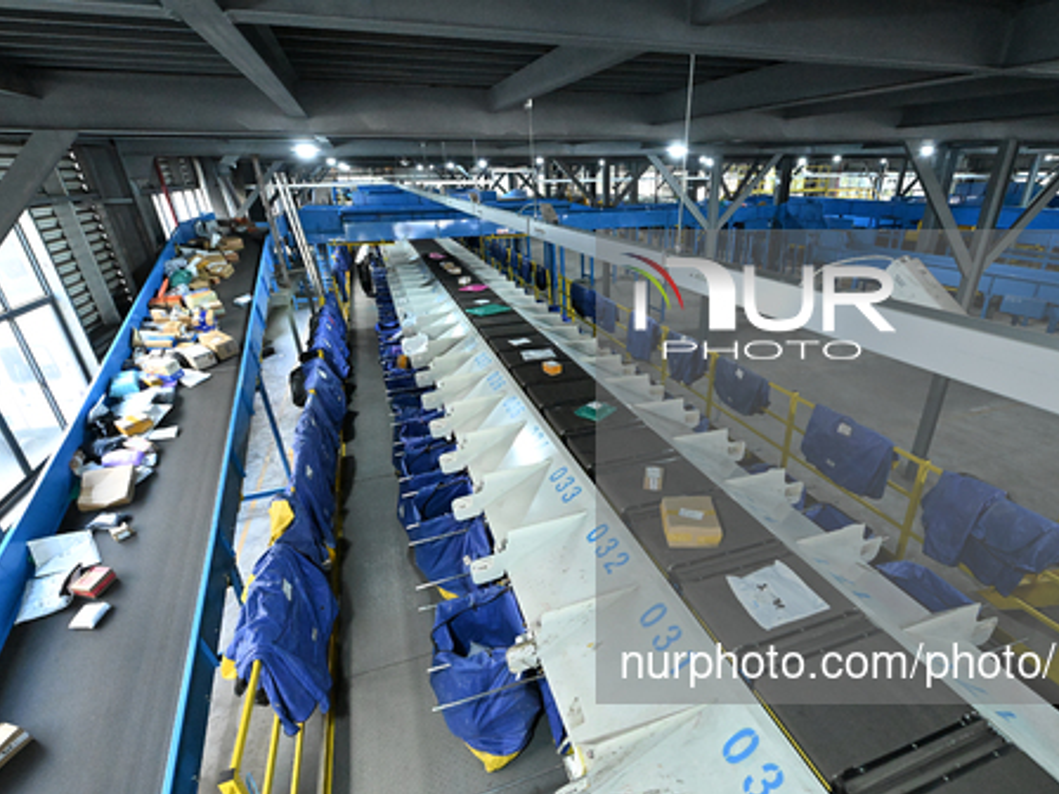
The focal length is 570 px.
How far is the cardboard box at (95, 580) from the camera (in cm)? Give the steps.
Edges: (67, 587), (117, 577)
True size ≈ 28.9 cm
Size in the image = √((117 − 67)² + (587 − 577)²) = 51 px
Depth = focal length × true size / size in the image = 570 × 28.9 / 51 = 323.0 cm
